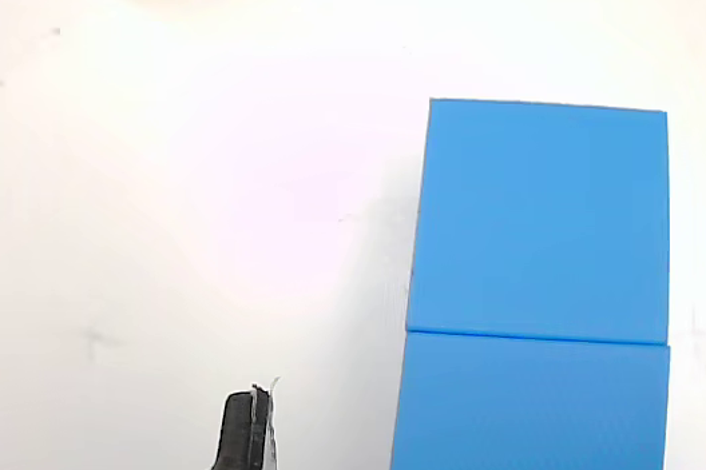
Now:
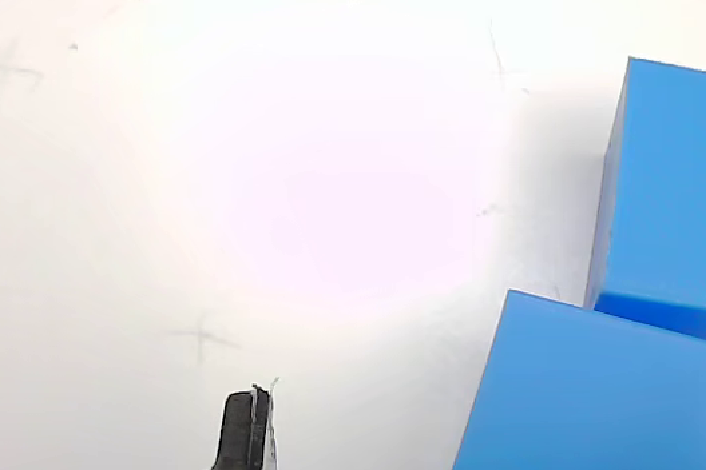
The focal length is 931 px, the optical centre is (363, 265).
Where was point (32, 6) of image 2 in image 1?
out of view
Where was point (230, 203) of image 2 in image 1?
[123, 218]
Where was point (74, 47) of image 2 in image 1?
[0, 83]
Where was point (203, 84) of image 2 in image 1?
[106, 112]
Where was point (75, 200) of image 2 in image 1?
out of view
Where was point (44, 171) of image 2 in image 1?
out of view
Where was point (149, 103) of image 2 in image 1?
[59, 131]
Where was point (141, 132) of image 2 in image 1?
[51, 157]
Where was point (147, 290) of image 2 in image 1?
[51, 298]
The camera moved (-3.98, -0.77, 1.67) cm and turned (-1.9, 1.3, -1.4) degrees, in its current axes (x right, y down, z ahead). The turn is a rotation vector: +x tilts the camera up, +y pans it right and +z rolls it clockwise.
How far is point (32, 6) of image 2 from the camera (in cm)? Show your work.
Match in image 1: out of view, so can't triangulate
Depth by eye ~ 26.9 cm
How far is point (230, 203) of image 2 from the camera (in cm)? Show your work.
Match in image 1: (123, 218)
Lens distortion: too large to triangulate
Depth by eye ~ 23.9 cm
